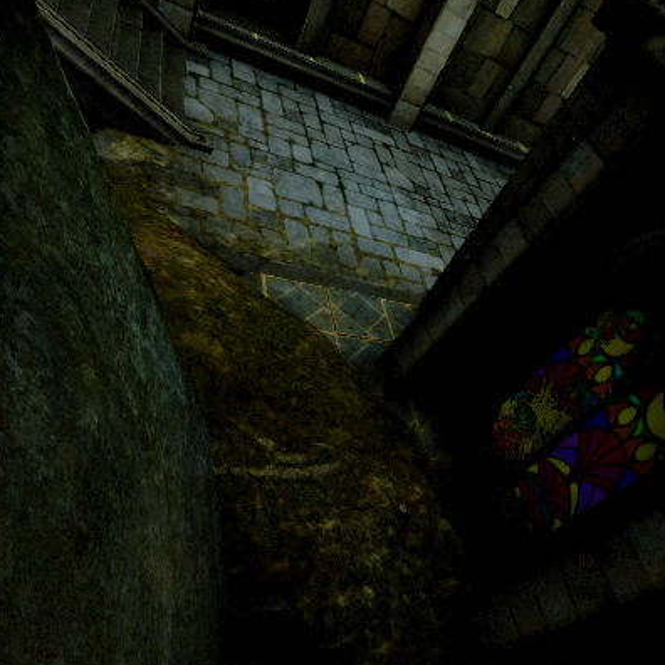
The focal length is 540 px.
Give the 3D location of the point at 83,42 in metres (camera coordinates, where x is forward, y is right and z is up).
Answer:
(9.43, -3.88, 4.54)

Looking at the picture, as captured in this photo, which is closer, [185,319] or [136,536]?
[136,536]

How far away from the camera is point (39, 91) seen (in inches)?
82.8

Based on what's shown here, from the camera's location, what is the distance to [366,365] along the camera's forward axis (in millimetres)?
8174

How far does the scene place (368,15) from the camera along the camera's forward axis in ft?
46.9

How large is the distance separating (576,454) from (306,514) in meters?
5.52

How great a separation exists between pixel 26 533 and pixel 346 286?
8428mm

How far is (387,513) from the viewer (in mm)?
5996

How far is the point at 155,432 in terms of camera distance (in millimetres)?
2711

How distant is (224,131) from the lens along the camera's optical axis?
452 inches

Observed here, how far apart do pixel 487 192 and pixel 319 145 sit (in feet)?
17.3

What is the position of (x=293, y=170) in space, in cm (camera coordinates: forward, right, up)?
(1160, -74, 330)

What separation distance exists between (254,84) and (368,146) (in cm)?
299

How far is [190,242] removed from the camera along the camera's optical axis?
27.7ft

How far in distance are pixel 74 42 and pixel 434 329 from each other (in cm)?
713

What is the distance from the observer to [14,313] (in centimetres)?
157

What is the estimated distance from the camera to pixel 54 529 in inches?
59.5

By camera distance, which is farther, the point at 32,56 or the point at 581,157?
the point at 581,157

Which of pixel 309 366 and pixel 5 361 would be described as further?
pixel 309 366

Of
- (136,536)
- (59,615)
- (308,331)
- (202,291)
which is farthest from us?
(308,331)

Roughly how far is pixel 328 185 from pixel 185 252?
4.89 meters

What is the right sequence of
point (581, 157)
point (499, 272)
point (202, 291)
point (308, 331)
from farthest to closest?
point (308, 331) > point (202, 291) > point (499, 272) > point (581, 157)

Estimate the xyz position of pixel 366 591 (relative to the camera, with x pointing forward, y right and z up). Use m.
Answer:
(5.27, 0.37, -2.66)
